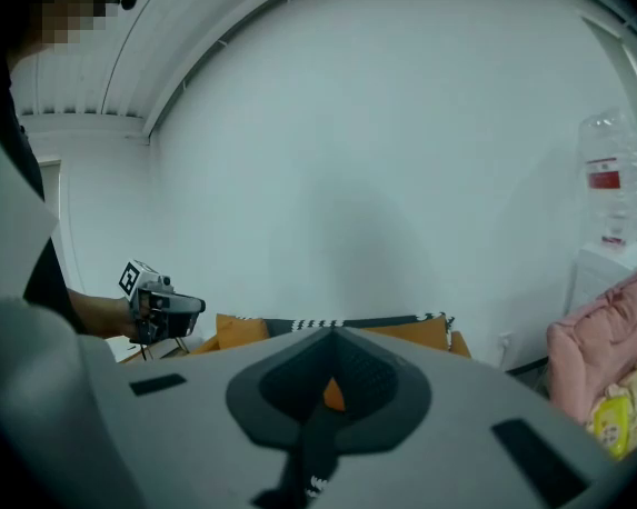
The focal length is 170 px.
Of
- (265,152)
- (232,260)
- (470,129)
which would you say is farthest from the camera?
(232,260)

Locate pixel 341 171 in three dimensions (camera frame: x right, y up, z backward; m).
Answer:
(0.091, 0.334, -0.627)

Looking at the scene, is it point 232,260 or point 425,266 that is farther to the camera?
point 232,260

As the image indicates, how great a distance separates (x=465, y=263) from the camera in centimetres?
52.2

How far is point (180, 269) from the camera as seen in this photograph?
146.9 centimetres

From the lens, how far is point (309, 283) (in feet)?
2.77

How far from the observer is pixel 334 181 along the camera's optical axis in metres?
0.65

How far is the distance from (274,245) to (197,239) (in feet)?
2.56

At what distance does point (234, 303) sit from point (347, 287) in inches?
35.36

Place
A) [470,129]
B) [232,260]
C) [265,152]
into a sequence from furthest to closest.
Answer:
[232,260] > [265,152] > [470,129]

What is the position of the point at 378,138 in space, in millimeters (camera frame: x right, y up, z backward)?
(222, 442, -531)

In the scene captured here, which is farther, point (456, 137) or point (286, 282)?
point (286, 282)

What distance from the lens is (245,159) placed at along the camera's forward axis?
0.80 metres

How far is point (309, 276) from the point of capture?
829 mm

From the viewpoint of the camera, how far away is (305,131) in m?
0.64

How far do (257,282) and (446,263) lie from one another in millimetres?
988

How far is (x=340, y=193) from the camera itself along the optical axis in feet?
2.15

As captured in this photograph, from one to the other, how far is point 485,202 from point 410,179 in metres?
0.30

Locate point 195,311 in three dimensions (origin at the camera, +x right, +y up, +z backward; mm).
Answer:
(-241, -113, -285)

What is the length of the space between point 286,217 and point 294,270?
0.27m

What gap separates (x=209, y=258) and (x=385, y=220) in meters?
1.21

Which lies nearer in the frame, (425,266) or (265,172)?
(425,266)

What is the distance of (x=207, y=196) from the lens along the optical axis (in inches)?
39.25
